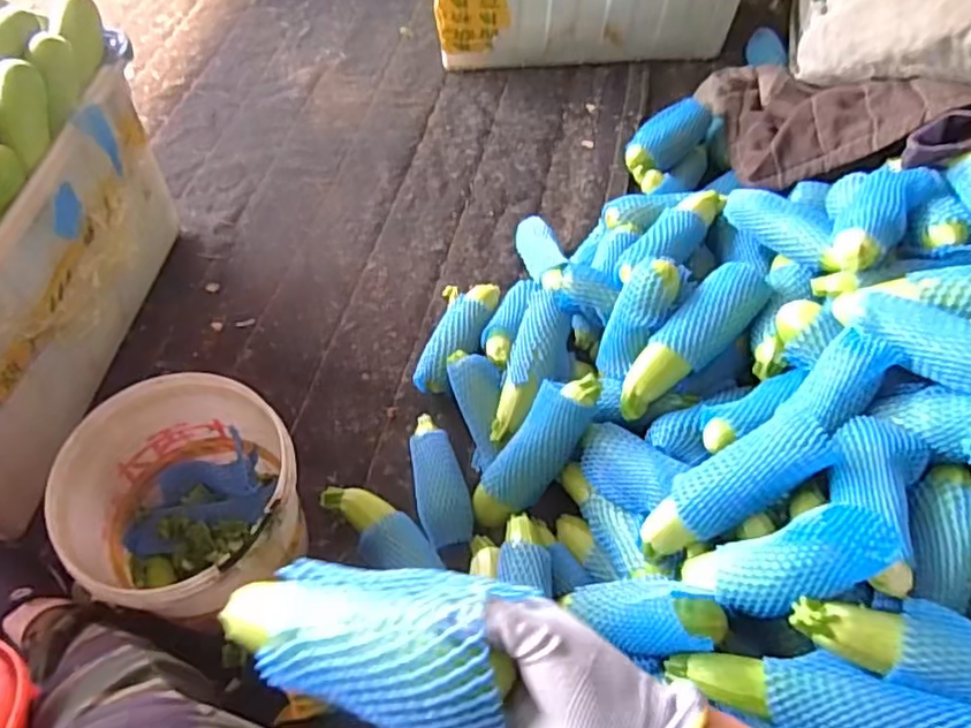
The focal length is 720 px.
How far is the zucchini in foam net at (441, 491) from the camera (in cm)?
100.9
